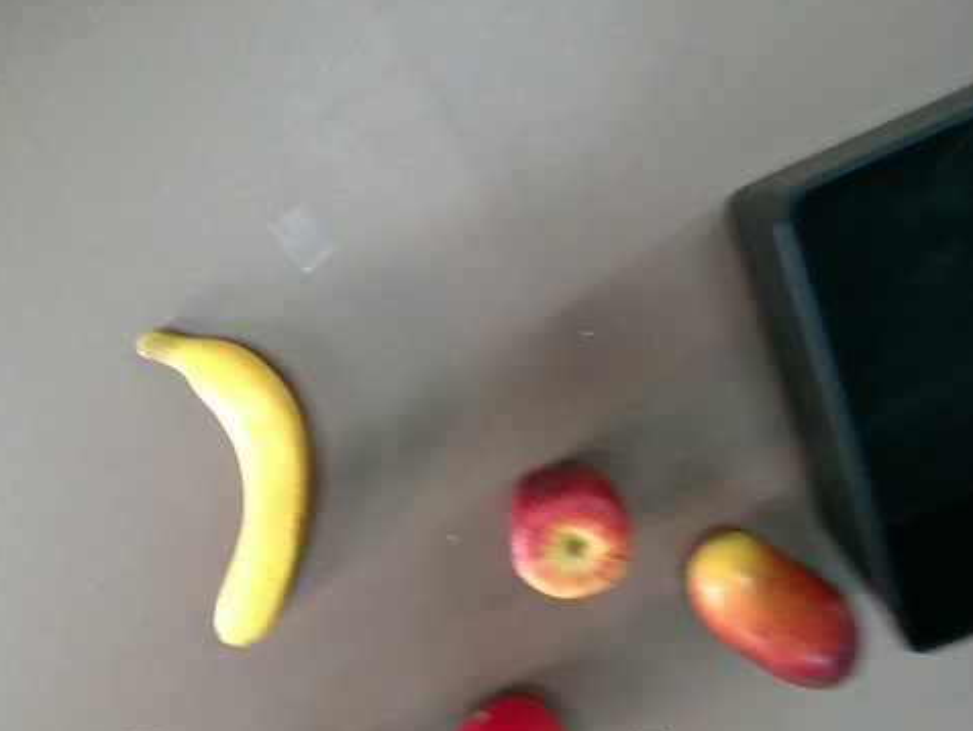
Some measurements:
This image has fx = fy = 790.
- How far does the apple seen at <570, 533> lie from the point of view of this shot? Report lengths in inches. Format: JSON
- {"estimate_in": 16}
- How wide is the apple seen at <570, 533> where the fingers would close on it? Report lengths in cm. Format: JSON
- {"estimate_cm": 6}
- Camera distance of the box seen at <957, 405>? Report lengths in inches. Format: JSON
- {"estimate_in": 18}
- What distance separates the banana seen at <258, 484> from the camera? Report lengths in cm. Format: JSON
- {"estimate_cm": 43}
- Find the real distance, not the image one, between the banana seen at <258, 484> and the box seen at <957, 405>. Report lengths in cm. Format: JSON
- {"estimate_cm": 40}
